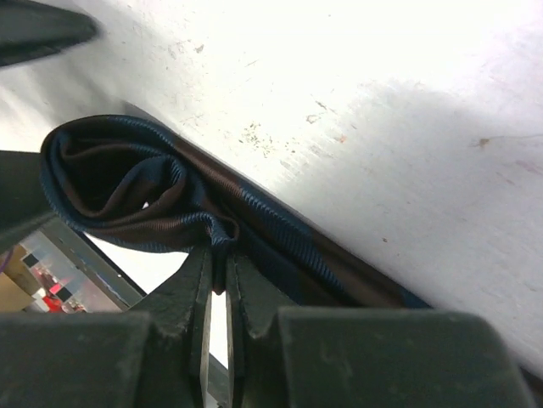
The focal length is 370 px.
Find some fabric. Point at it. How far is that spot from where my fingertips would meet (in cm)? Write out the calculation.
Where the fingertips would meet: pixel (218, 248), depth ≈ 14.9 cm
Fabric: pixel (120, 165), depth ≈ 14.3 cm
Ahead = object depth − fingertip depth = 14.3 − 14.9 = -0.6 cm
Right of the fingertips ≈ -3.8 cm
Down from the fingertips ≈ -3.3 cm
Total distance = √(ahead² + right² + down²) = √((-0.6)² + (-3.8)² + (-3.3)²) = 5.1 cm
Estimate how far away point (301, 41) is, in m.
0.08
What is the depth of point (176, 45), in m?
0.11
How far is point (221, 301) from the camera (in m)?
0.22
